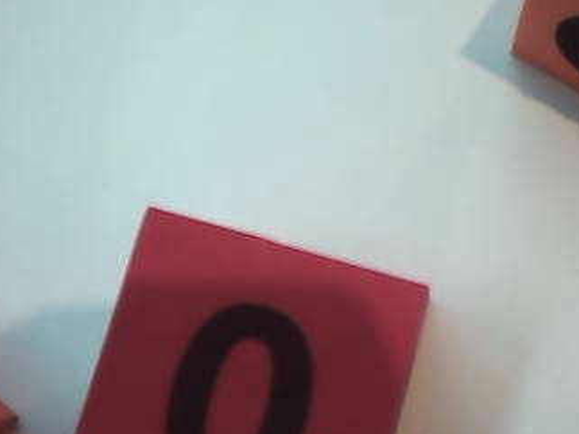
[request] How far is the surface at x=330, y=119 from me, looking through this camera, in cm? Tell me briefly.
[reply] The distance between the lens and the surface at x=330, y=119 is 19.1 cm.
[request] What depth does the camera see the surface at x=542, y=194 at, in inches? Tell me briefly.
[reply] The surface at x=542, y=194 lies at roughly 7.1 in from the camera.
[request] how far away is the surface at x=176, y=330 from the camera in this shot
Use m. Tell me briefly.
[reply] From the viewpoint of this photo, the surface at x=176, y=330 is 0.138 m away.
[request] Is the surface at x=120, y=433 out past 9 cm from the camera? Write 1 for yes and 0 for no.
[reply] 1
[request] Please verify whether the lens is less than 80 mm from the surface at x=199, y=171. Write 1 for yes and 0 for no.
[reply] 0
